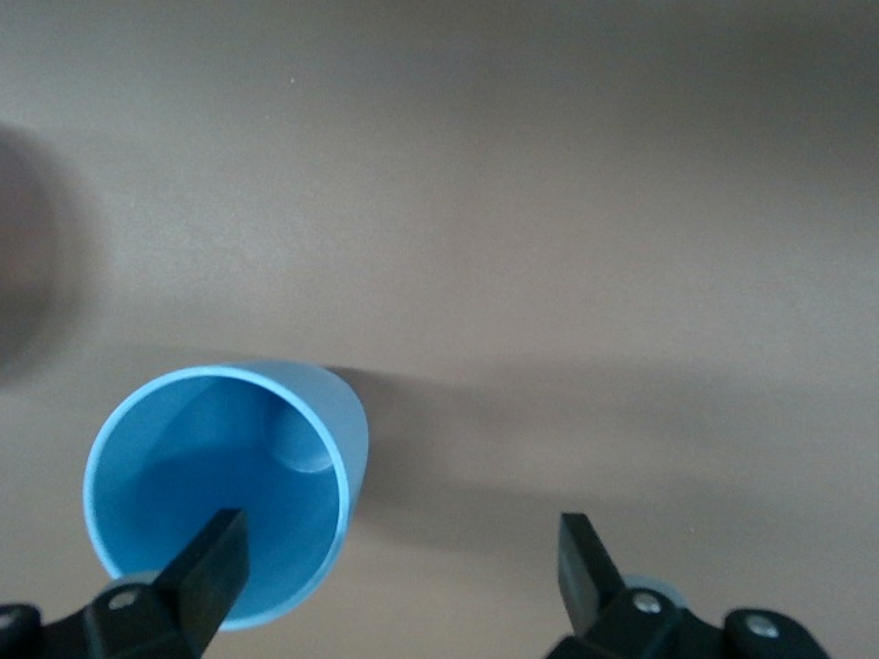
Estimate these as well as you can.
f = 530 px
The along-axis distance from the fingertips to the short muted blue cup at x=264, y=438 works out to 9.5 centimetres.
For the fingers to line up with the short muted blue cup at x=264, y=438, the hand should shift 7.5 centimetres left.
